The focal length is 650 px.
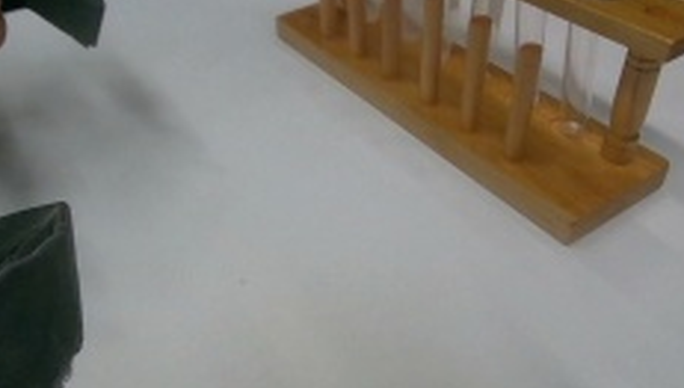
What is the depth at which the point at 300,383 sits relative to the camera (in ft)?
0.747

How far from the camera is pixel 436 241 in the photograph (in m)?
0.280

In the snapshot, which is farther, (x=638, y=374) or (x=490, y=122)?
(x=490, y=122)

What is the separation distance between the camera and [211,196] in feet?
1.004

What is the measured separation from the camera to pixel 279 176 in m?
0.316

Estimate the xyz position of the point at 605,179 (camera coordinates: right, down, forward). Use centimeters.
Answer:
(11.6, -0.7, 28.7)

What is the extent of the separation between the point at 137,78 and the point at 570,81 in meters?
0.250

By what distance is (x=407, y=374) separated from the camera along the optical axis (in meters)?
0.230

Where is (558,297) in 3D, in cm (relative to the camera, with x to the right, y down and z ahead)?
(8.5, 4.1, 25.5)

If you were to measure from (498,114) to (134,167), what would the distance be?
0.186m

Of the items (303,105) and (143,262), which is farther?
(303,105)

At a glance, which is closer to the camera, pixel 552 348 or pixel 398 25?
pixel 552 348

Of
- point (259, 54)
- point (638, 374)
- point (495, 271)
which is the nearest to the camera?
point (638, 374)

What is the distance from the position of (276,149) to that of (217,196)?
0.045m

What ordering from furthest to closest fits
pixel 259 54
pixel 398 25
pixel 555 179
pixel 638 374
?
1. pixel 259 54
2. pixel 398 25
3. pixel 555 179
4. pixel 638 374

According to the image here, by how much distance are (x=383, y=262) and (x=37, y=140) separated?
0.674 feet

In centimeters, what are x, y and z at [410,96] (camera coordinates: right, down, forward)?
(3.6, -5.2, 34.2)

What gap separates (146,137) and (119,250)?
8.5 centimetres

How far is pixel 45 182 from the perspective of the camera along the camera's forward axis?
1.044ft

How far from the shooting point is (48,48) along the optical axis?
1.393 feet

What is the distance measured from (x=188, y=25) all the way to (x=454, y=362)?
0.313m

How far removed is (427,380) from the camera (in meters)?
0.228

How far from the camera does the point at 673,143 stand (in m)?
0.331
